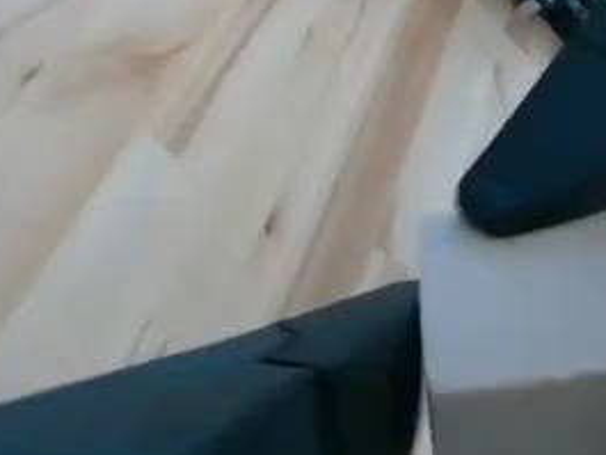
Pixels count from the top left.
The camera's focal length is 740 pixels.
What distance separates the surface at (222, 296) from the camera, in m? I'd estimate 0.342 m.
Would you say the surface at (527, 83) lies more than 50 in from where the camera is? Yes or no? no
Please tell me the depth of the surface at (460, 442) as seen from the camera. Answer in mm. 79 mm.
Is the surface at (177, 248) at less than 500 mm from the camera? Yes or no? yes
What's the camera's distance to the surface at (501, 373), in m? Estimated at 0.078 m.
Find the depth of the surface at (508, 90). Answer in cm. 52.4 cm or so.
